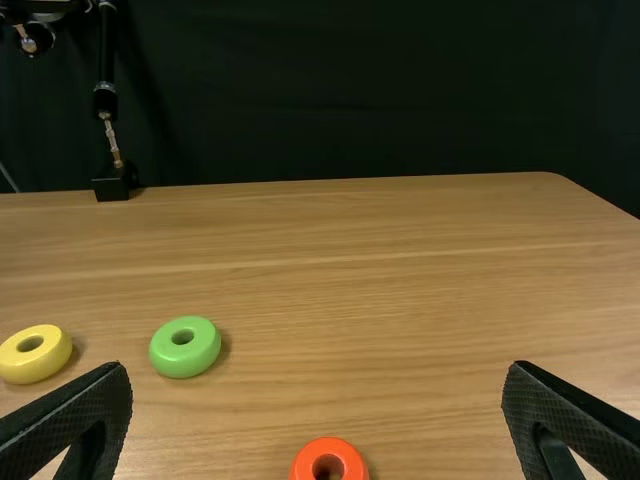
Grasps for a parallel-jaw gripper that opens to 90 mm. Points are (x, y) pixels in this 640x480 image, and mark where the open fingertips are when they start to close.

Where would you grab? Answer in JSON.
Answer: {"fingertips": [[138, 368], [233, 338]]}

